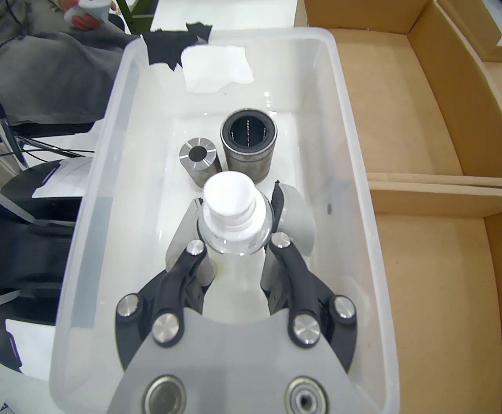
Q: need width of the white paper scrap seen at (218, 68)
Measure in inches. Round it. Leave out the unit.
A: 2
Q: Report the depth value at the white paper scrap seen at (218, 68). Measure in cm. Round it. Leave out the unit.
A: 20
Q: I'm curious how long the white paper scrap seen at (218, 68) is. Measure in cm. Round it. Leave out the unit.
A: 7
